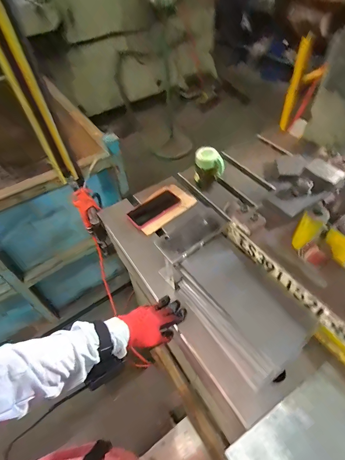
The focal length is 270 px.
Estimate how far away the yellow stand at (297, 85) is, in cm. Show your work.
Endpoints: (310, 32), (284, 131)
Physical span ≈ 42.0 cm
Span in pixels = sqrt((310 - 284)^2 + (131 - 32)^2) = 102 px
Depth = focal length * physical span / span in pixels = 270 * 42.0 / 102 = 111.2 cm
